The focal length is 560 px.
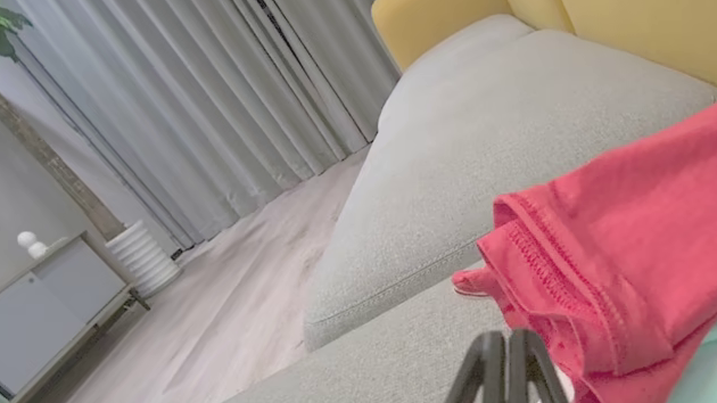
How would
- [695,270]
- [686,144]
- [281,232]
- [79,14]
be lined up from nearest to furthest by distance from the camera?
[695,270] < [686,144] < [281,232] < [79,14]

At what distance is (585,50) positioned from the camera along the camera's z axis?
93.6cm

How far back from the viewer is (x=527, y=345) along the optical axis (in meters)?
0.092

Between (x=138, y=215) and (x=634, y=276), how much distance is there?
13.691 ft

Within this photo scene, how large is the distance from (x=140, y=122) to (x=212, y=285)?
5.278ft

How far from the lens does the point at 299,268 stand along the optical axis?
2.210m

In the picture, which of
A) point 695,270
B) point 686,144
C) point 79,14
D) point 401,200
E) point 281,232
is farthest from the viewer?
point 79,14

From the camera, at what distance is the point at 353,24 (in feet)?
12.041

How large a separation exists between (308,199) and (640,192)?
10.285ft

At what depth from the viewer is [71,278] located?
2.879m

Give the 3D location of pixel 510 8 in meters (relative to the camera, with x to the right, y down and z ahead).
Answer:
(0.681, -0.865, 2.603)

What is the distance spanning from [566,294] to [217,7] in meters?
3.842

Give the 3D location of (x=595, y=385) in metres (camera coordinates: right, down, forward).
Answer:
(0.069, 0.054, 0.152)

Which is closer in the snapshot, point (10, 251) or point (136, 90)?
point (10, 251)

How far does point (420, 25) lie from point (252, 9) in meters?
1.324

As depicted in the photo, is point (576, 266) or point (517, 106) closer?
point (576, 266)

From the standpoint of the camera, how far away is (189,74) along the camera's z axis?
12.792 feet

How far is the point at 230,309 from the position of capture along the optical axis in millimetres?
2268

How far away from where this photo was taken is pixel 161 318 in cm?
284.3

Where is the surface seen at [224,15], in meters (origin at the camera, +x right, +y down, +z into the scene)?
(-0.734, -1.055, 3.760)

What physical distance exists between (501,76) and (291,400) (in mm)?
854

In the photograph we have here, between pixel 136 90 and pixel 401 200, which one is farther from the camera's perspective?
pixel 136 90

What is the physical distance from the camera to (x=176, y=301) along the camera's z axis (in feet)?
9.856
